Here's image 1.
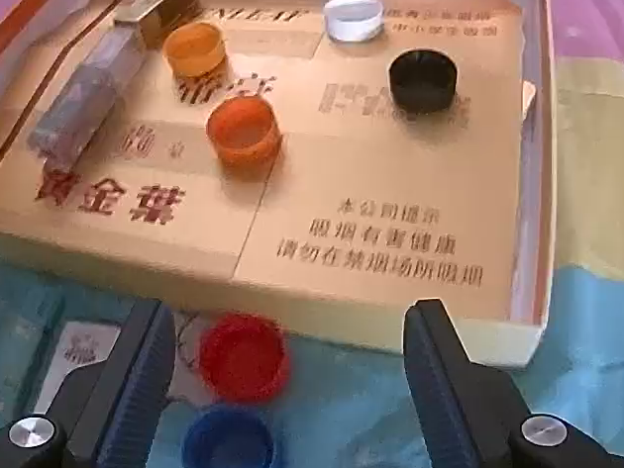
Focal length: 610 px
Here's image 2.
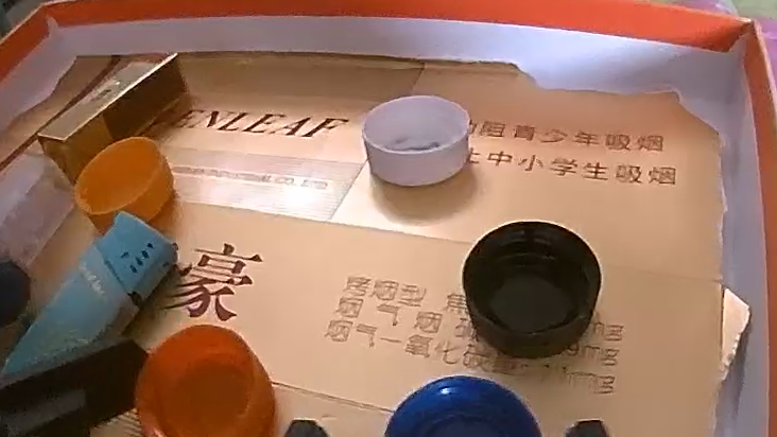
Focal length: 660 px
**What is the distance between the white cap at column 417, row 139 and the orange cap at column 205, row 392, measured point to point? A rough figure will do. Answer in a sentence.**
My estimate is 9 cm.

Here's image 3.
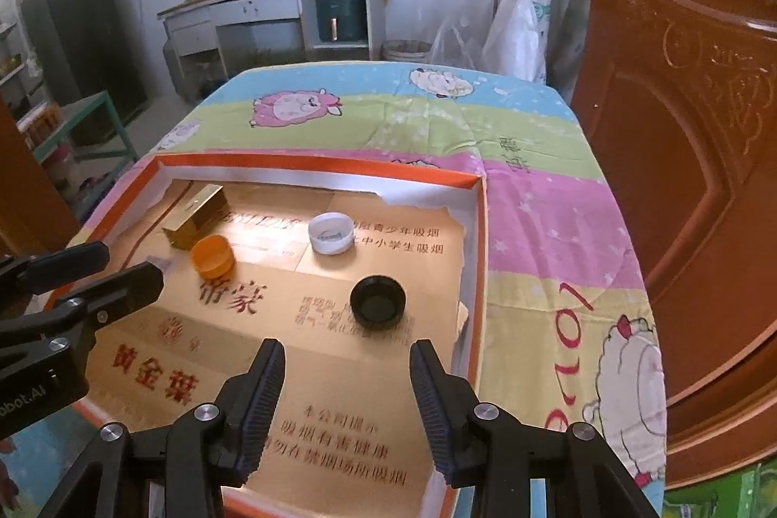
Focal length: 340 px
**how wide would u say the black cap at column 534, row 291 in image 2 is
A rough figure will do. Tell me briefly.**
Looks like 3 cm.

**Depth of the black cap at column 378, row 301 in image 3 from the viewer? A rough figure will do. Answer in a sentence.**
It's 19 cm away.

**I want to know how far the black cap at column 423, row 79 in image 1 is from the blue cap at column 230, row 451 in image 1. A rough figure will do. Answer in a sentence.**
My estimate is 18 cm.

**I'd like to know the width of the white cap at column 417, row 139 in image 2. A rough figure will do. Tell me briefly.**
3 cm

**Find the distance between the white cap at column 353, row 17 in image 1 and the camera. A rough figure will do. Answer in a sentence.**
The white cap at column 353, row 17 in image 1 sits about 30 cm away.

